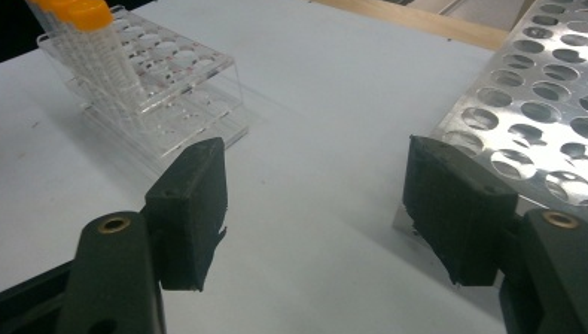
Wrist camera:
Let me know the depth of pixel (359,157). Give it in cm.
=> approximately 25.8 cm
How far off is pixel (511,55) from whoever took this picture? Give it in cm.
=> approximately 21.4 cm
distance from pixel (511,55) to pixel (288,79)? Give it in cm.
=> approximately 19.3 cm
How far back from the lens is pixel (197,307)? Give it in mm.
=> approximately 187 mm
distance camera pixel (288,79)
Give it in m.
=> approximately 0.333 m
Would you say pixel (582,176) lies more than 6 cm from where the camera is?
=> yep
